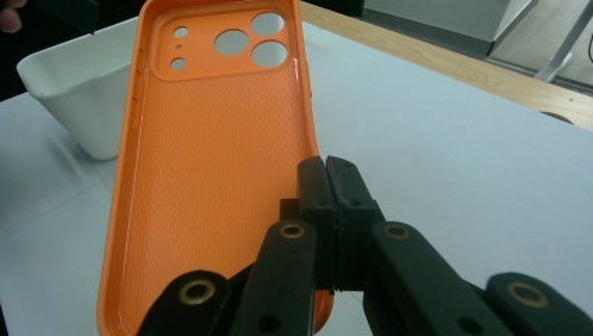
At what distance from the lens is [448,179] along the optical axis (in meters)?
0.29

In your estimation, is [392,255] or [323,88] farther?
[323,88]

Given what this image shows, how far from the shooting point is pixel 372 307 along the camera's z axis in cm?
7.1

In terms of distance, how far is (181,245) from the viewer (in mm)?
118

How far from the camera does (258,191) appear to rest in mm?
128

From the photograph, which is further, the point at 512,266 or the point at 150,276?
the point at 512,266

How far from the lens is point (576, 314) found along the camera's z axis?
0.05 m

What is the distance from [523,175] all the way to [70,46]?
48.0 cm

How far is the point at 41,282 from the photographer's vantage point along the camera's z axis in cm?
25.0

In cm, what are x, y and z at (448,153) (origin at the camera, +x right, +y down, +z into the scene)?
(15.6, -1.5, 31.1)

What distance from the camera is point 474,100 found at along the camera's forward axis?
1.187ft

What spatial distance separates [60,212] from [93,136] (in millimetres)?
80

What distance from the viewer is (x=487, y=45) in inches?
59.01

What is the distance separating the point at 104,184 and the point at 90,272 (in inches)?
3.87

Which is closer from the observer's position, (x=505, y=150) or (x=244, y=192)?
(x=244, y=192)

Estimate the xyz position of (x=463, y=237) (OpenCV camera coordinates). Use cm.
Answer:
(13.9, 5.8, 25.0)

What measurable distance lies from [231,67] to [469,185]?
24.0cm
